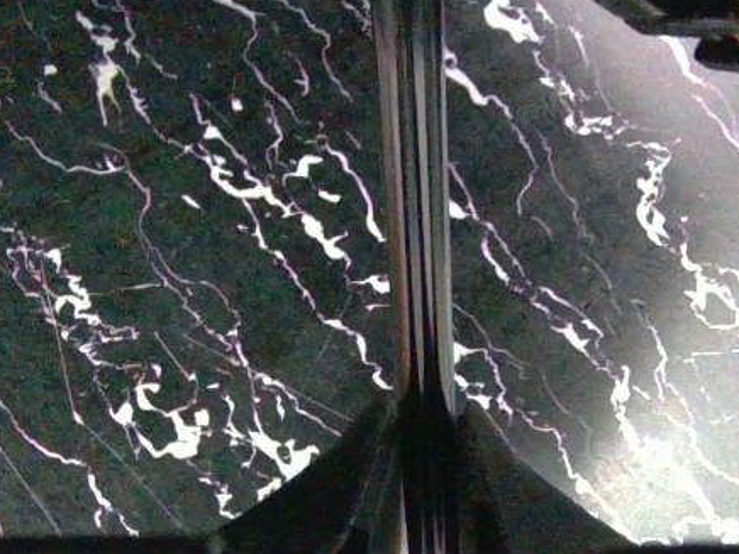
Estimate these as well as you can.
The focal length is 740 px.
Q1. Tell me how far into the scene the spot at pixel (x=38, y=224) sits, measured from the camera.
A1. The range from the camera to the spot at pixel (x=38, y=224) is 14.2 inches.

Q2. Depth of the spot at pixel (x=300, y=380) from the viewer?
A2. In camera coordinates, the spot at pixel (x=300, y=380) has a depth of 14.1 inches.

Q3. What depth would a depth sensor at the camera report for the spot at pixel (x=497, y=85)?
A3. Along the camera's viewing axis, the spot at pixel (x=497, y=85) is 17.0 inches out.

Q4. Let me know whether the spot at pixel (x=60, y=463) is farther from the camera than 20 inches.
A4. No.

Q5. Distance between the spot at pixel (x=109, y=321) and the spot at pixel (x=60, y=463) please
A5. A string stretched from the spot at pixel (x=109, y=321) to the spot at pixel (x=60, y=463) would measure 2.6 inches.

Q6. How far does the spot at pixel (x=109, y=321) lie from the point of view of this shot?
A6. The image puts the spot at pixel (x=109, y=321) at a depth of 13.9 inches.

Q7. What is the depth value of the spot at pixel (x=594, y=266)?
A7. By my estimate, the spot at pixel (x=594, y=266) is 16.0 inches from the camera.

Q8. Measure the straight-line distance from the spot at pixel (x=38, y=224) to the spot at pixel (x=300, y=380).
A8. In the real scene, the spot at pixel (x=38, y=224) and the spot at pixel (x=300, y=380) are separated by 5.6 inches, point to point.

